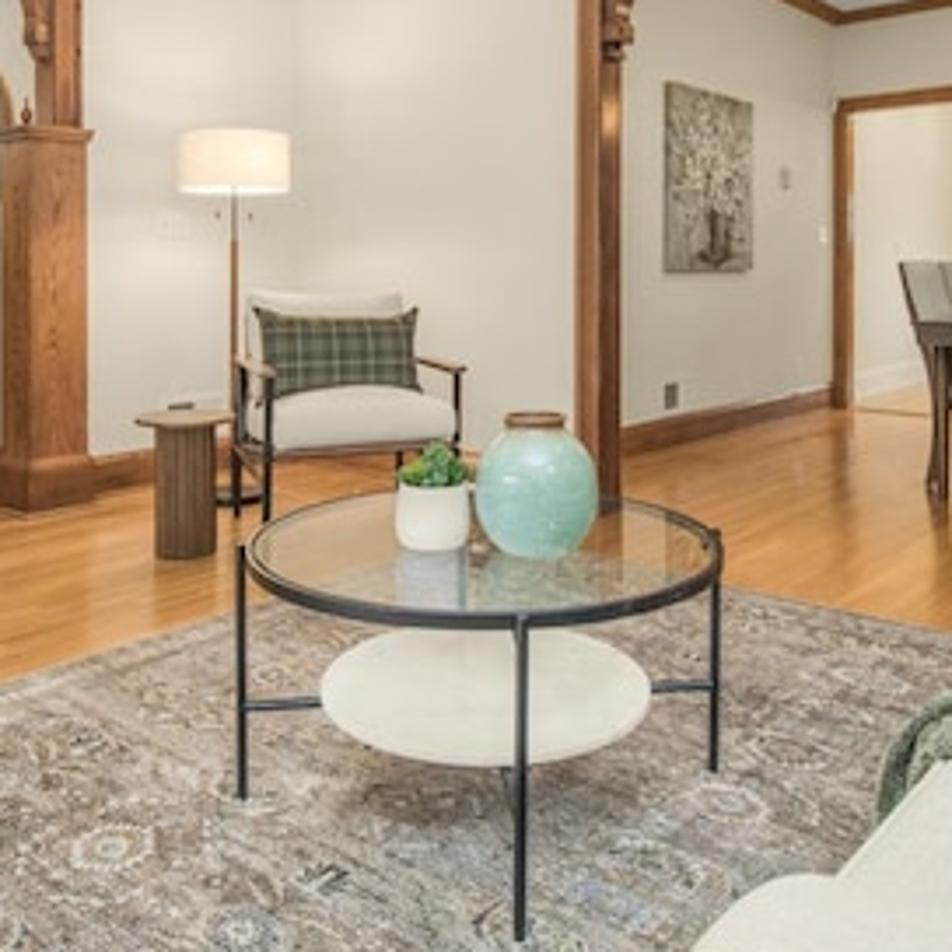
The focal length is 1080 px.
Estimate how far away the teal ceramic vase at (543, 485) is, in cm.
190.3
